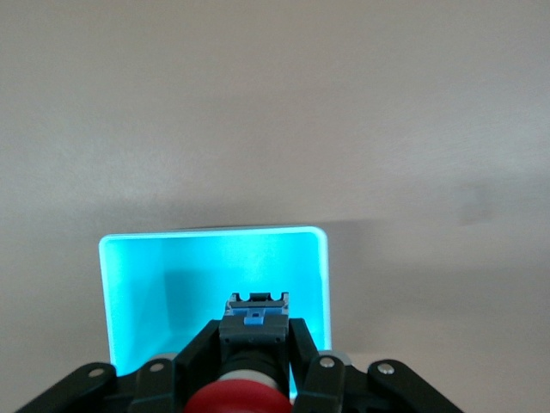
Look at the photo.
<question>Need the camera-distance difference: the spot at pixel x=305, y=200 minus the spot at pixel x=327, y=401.</question>
<answer>Around 17.6 cm, I think.</answer>
<question>Estimate the extra distance from the camera to the spot at pixel x=267, y=321 compared with the red button @ x=241, y=391.</question>
<answer>Looks like 4.3 cm.</answer>
<question>How far apart are the spot at pixel x=358, y=104 and the red button @ x=241, y=391 in real space, point to point?</question>
<answer>Best guess: 21.9 cm.</answer>
<question>what depth is the spot at pixel x=227, y=273 at</question>
<answer>Its depth is about 27.6 cm.</answer>
<question>Can you tell how far the spot at pixel x=425, y=351 is from the camera?</question>
<answer>Its depth is about 26.8 cm.</answer>
<question>please estimate depth for the spot at pixel x=377, y=144</question>
<answer>Approximately 25.7 cm.</answer>
<question>Distance of the spot at pixel x=358, y=104 from the lens?</question>
<answer>Looks like 25.6 cm.</answer>
<question>Distance from the spot at pixel x=377, y=144 to the spot at pixel x=305, y=200?</question>
<answer>Straight line: 7.1 cm.</answer>
